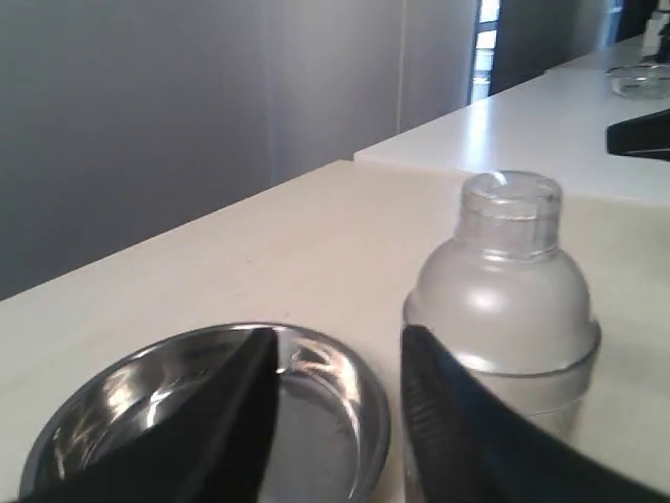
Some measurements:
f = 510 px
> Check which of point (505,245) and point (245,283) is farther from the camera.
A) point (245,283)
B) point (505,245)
A) point (245,283)
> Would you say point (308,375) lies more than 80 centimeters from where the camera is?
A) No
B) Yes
A) No
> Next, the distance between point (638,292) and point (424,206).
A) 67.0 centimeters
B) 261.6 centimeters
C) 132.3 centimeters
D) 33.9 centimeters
D) 33.9 centimeters
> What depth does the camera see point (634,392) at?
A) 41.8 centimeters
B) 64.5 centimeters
A) 41.8 centimeters
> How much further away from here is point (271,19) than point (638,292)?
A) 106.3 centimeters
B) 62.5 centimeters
B) 62.5 centimeters
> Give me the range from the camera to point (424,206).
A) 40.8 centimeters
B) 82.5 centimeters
B) 82.5 centimeters
